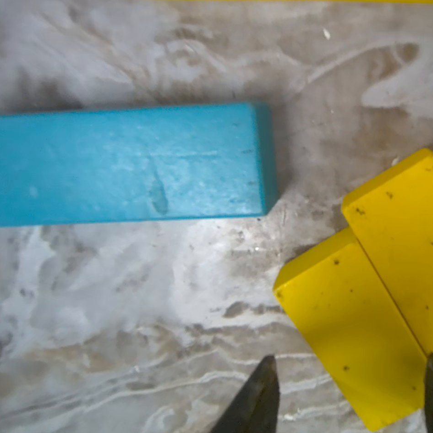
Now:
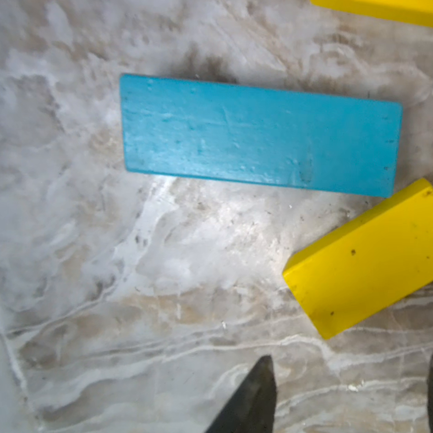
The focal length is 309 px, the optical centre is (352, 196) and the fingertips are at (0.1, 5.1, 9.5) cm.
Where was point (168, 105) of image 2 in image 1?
out of view
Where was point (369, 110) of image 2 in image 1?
[215, 118]
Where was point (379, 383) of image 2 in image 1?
[316, 409]
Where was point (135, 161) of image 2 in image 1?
out of view
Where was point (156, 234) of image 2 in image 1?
[40, 284]
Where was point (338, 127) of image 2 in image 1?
[186, 143]
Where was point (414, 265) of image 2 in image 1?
[314, 287]
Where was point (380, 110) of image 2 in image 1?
[228, 116]
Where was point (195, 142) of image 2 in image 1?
[27, 187]
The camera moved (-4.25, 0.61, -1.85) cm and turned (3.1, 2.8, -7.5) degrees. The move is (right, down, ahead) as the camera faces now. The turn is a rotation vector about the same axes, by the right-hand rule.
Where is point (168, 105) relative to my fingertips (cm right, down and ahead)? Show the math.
Match in image 1: out of view, so can't triangulate
Depth ≈ 9.7 cm
Right of the camera ≈ -5.8 cm
Down from the camera ≈ -2.7 cm
From the fingertips = (right, down, depth) − fingertips = (-5.8, -2.7, 9.7) − (0.1, 5.1, 9.5) = (-5.9, -7.8, 0.2) cm
Is that point where the fingertips would close? no
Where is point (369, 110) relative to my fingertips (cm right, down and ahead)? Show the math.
Match in image 1: (215, 118)
Lens distortion: small
With the camera's turn undone = (215, 118) rotated by (-3.1, -2.8, 7.5) degrees = (209, 116)
Parallax in x = 209 − 369 = -160 px
Pixels from centre = 209 − 352 = -143 px
Depth = (focal length × move right − pixels from centre × move ahead) / parallax = (309 × (-4.25) − (-143) × (-1.85)) / (-160) = (-1313.25 − 264.55) / (-160) = -1577.8 / (-160) = 9.9 cm
Right of the camera ≈ 0.5 cm
Down from the camera ≈ -2.6 cm
From the fingertips = (right, down, depth) − fingertips = (0.5, -2.6, 9.9) − (0.1, 5.1, 9.5) = (0.4, -7.7, 0.4) cm
Is that point where the fingertips would close? no
